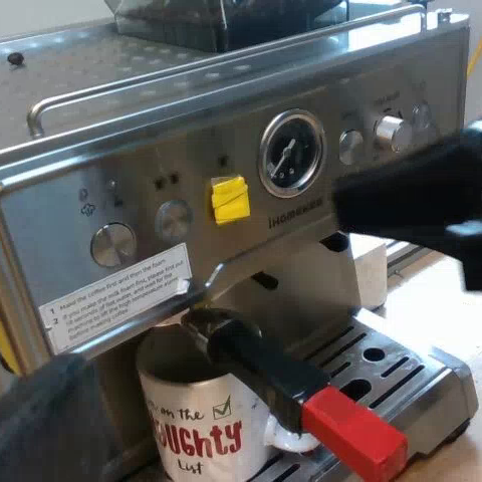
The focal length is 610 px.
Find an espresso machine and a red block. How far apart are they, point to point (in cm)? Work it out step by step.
Espresso machine: at (148, 181), depth ~ 25.7 cm
Red block: at (365, 442), depth ~ 25.2 cm
Difference across the image ~ 14.1 cm
Depth difference = 25.7 - 25.2 = 0.5 cm
Straight-line distance = sqrt(difference across the image**2 + depth difference**2) = sqrt(14.1**2 + 0.5**2) = 14.1 cm
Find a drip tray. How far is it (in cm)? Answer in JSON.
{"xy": [420, 391], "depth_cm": 47.0}
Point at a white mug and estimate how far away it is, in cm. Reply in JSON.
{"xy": [217, 432], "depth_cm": 37.6}
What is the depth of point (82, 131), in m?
0.232
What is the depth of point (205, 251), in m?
0.293
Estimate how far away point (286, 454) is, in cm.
42.3
